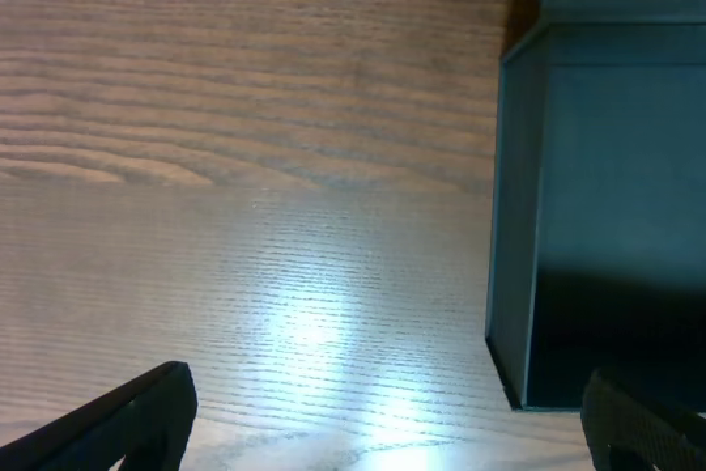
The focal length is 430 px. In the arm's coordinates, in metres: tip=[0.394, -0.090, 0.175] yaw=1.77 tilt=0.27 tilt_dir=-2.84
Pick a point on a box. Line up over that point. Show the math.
Box: at (645, 276)
Spot straight below the gripper: (393, 235)
Gap right in the picture ≈ 0.164 m
Gap up in the picture ≈ -0.024 m
Picture right, in the arm's axes = (cos(yaw), sin(yaw)) = (cos(1.77), sin(1.77)) = (-0.198, 0.980)
Picture up, in the arm's axes = (-sin(yaw), cos(yaw)) = (-0.980, -0.198)
Move = gap right × picture right + gap up × picture up = 0.164 × (-0.198, 0.980) + (-0.024) × (-0.980, -0.198) = (-0.009, 0.165) m
New position = tip + move = (0.394, -0.090) + (-0.009, 0.165) = (0.385, 0.075) m
Distance to move = √((-0.009)² + 0.165²) = 0.165 m
Lined up before the move (within 0.02 m)? 0.165 ≥ 0.02, so no
